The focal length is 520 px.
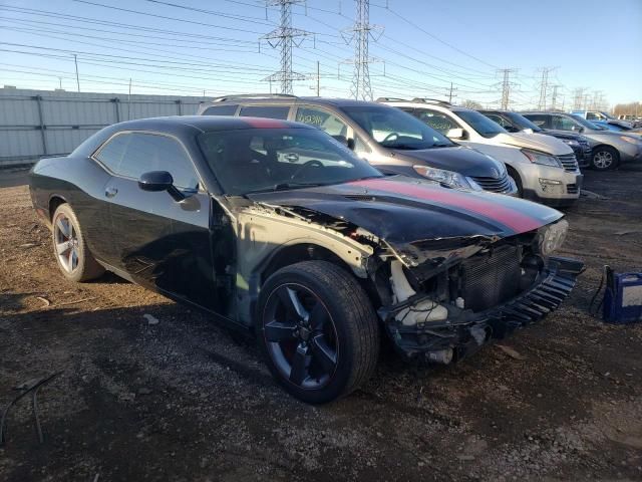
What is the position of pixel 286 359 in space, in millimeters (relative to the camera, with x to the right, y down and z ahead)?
(-202, 693, 3016)

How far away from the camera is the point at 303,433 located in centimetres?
264

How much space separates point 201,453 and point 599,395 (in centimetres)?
225

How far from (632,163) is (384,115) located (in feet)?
44.9

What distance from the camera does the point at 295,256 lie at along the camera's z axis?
10.1 ft

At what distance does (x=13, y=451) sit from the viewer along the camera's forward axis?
2.49 m

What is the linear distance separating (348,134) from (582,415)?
4.60 m

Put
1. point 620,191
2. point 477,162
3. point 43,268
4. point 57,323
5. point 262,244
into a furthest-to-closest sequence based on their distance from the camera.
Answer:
point 620,191 → point 477,162 → point 43,268 → point 57,323 → point 262,244

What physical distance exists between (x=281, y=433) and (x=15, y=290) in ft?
11.2

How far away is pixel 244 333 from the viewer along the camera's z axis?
10.8ft

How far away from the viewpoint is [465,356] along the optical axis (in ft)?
9.00

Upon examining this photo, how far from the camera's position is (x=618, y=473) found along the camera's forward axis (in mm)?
2334

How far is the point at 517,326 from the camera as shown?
2.82 m

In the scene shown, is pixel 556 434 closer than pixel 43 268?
Yes

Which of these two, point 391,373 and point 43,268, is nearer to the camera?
point 391,373

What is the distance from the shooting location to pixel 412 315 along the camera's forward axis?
2650 millimetres

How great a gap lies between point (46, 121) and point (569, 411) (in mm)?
19069

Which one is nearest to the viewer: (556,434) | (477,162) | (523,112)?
(556,434)

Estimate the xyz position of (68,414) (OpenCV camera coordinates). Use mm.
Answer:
(-1369, 939, 2805)

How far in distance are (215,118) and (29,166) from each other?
15.7m

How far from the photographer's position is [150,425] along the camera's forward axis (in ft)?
8.88

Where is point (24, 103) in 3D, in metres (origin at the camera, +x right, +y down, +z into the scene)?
(-9.76, -4.51, 17.02)

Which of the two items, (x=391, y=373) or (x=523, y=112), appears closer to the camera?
(x=391, y=373)
